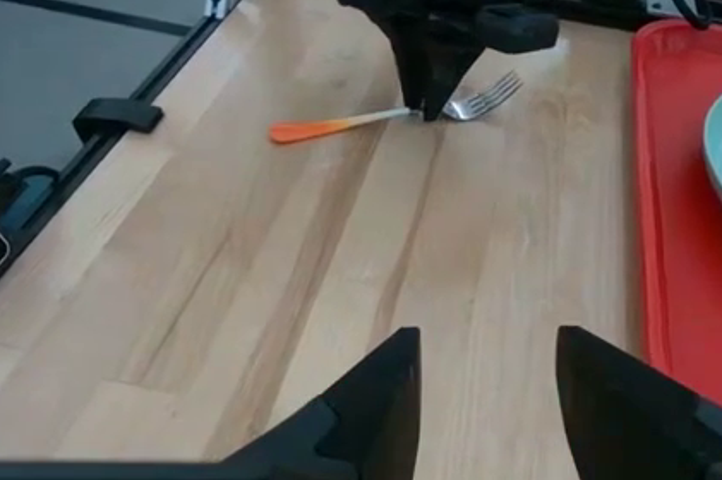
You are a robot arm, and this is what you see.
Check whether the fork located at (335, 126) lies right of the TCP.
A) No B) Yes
A)

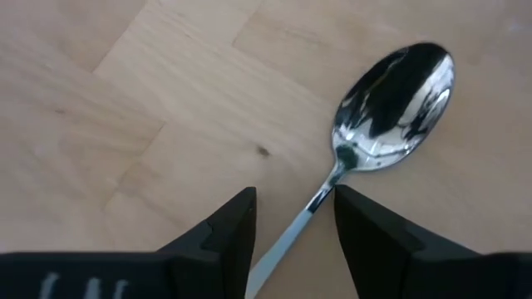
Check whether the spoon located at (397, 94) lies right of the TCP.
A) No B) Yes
B)

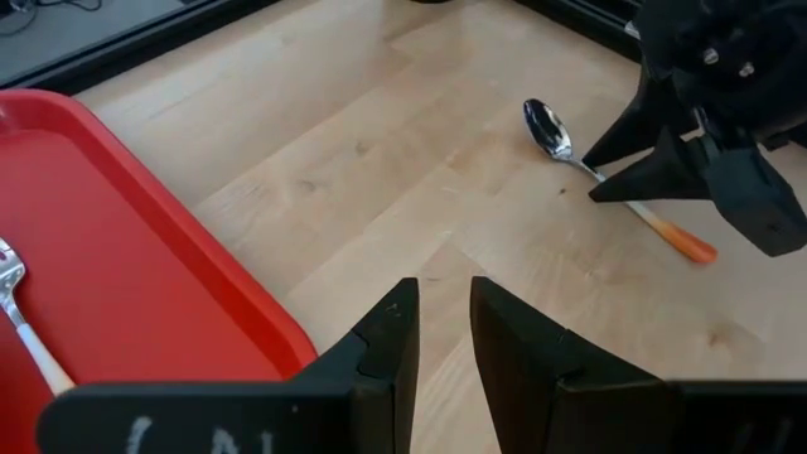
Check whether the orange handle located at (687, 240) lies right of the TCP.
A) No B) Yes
B)

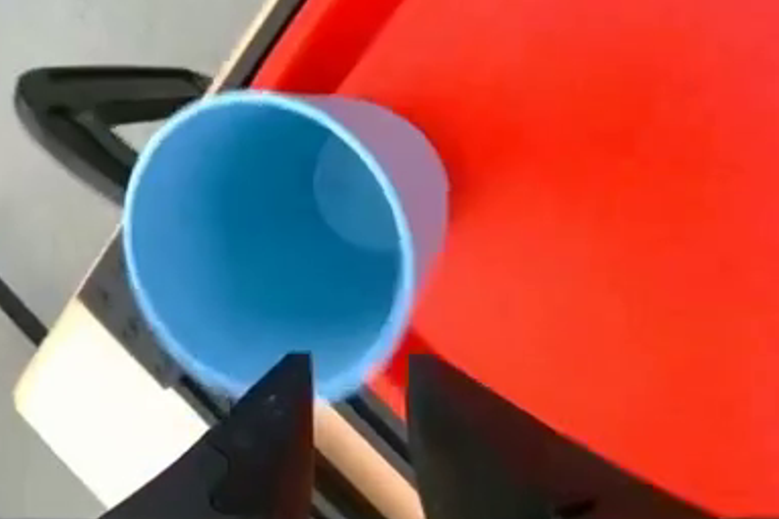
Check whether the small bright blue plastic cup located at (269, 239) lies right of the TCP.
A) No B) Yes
A)

